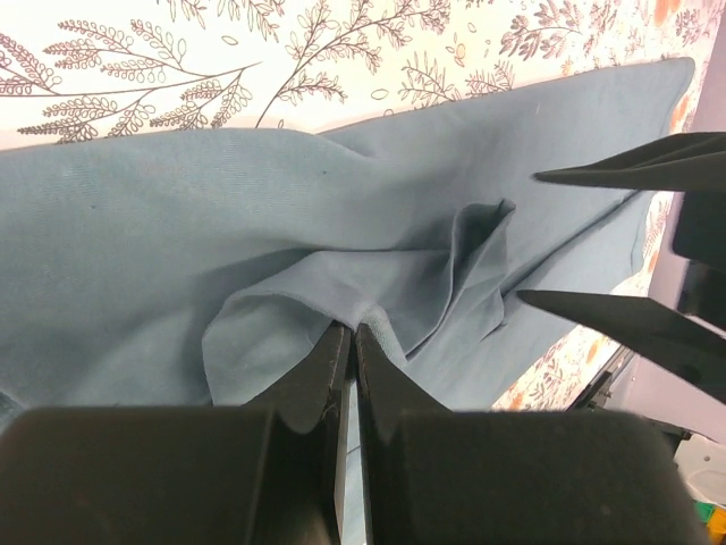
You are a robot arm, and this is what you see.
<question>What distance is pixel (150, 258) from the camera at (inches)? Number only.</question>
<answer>5.6</answer>
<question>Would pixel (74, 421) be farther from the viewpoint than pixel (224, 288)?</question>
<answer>No.</answer>
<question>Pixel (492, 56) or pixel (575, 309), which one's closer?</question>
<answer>pixel (575, 309)</answer>
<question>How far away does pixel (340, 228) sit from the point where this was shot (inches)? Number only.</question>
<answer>7.7</answer>
